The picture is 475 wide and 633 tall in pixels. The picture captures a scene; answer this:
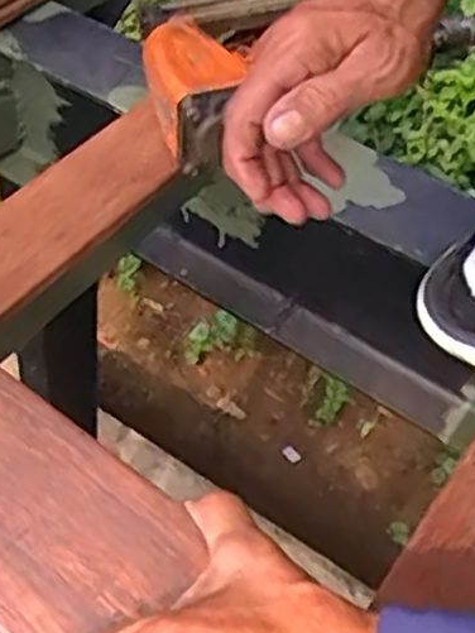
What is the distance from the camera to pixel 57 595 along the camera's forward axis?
0.353 metres

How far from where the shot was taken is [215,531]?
36.3 centimetres

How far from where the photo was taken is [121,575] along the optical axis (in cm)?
36.1

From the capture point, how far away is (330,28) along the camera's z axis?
375mm

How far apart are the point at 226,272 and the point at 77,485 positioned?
13.94 inches

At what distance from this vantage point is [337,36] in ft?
1.235

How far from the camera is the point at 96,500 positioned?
1.246 feet

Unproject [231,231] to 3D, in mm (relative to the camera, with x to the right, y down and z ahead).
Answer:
(-5, -67, 686)

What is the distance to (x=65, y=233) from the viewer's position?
0.505 metres

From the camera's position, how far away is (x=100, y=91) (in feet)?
2.050

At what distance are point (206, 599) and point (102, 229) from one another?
24.9cm

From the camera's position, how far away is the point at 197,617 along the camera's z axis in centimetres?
31.7

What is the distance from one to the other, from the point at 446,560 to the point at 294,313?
1.017ft

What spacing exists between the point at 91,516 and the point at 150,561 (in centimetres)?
3.1

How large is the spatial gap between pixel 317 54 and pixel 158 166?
0.193m

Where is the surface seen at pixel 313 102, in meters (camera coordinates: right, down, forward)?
(0.032, -0.092, 0.374)

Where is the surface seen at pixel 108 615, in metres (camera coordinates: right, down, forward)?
(-0.051, 0.115, 0.351)

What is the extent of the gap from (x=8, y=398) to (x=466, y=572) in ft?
0.702
